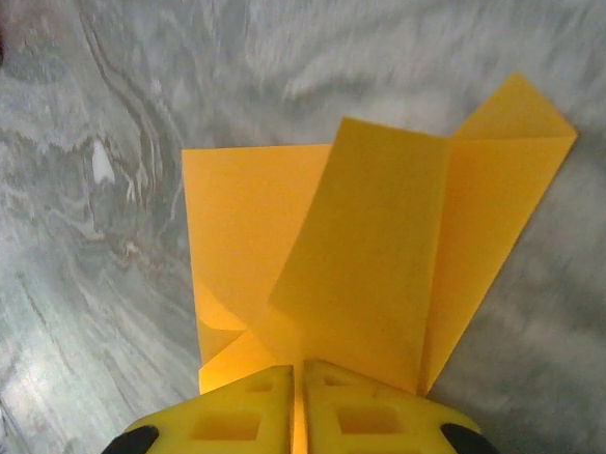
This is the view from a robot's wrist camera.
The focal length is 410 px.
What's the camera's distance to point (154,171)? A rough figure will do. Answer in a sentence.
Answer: Along the camera's viewing axis, point (154,171) is 13 cm out.
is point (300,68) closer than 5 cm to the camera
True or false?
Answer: False.
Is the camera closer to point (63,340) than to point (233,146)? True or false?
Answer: False.
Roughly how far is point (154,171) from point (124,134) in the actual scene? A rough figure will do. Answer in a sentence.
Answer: Point (154,171) and point (124,134) are 2 cm apart.
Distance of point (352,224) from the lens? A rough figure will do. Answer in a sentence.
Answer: Measured from the camera, point (352,224) is 8 cm away.
